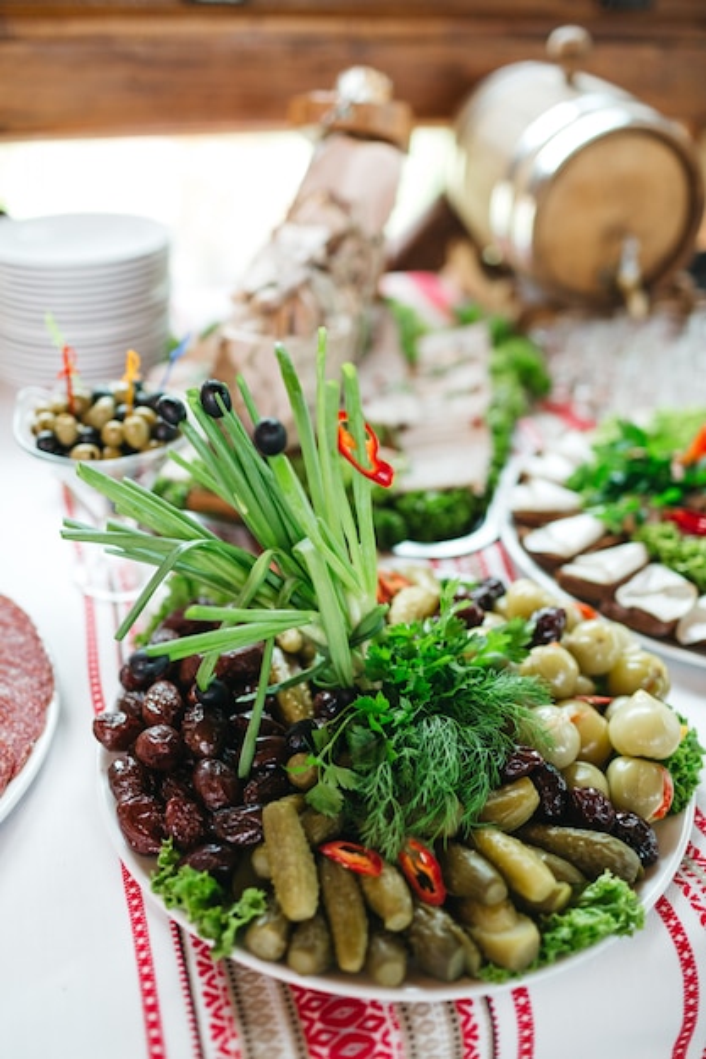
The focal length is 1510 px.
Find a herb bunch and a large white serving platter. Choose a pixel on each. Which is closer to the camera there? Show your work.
Herb bunch: at (283, 533), depth ≈ 84.0 cm
Large white serving platter: at (413, 987), depth ≈ 72.1 cm
Depths: 72.1 < 84.0
Closer: large white serving platter
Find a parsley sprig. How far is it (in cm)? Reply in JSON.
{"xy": [427, 729], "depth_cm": 78.3}
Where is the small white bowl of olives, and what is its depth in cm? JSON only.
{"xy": [100, 428], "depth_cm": 98.3}
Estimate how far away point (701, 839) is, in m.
0.83
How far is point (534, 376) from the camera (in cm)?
137.6
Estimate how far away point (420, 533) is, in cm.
110.7
